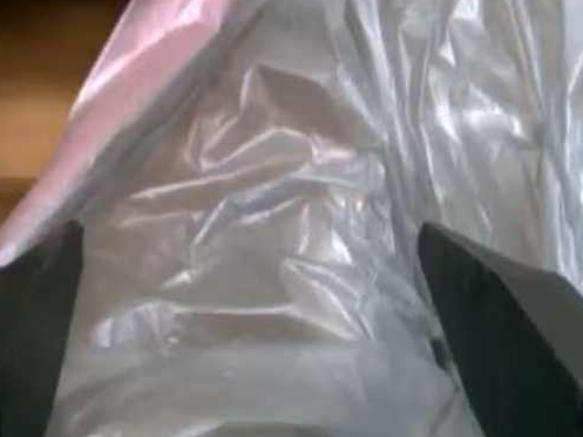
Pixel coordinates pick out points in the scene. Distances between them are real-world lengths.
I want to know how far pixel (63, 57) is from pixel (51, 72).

1.7 centimetres

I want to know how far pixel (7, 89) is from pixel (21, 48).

4.3 centimetres

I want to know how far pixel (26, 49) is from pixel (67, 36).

3.8 centimetres

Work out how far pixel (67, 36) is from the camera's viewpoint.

50.1 centimetres

